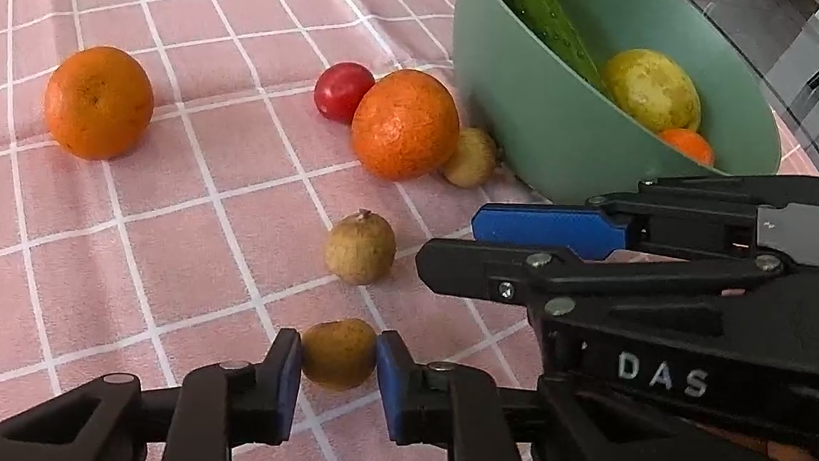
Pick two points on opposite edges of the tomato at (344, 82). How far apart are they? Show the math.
Real span: about 2.8 cm
Edges: (324, 117), (356, 64)
Apparent span = sqrt((356 - 324)^2 + (117 - 64)^2) = 62 px
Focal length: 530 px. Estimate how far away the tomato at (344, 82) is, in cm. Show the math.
Depth = focal length * real span / apparent span = 530 * 2.8 / 62 = 23.9 cm
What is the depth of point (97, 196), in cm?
19.0
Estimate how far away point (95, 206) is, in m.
0.188
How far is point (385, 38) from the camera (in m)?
0.282
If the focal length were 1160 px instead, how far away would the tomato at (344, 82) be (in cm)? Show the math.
Depth = focal length * real span / apparent span = 1160 * 2.8 / 62 = 52.4 cm
